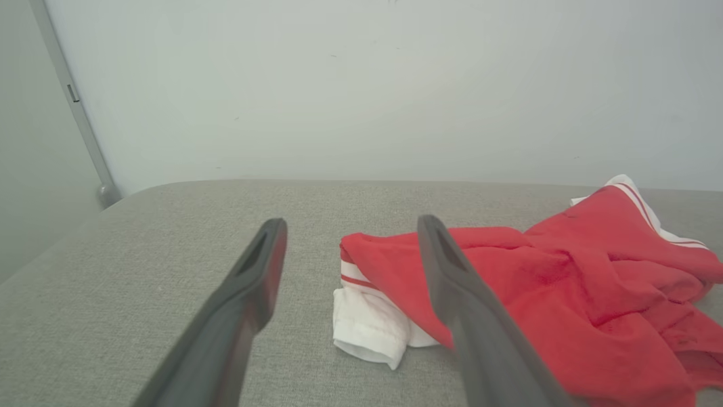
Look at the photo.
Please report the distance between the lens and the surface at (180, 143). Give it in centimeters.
The camera is 72.8 centimeters from the surface at (180, 143).
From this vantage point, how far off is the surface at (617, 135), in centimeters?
I'd say 62.8 centimeters.
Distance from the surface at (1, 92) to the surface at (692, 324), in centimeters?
Around 94.2 centimeters.
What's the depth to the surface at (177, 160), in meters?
0.749 meters from the camera.
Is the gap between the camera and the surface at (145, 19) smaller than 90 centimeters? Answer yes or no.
Yes.
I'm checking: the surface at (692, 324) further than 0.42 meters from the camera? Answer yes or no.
No.
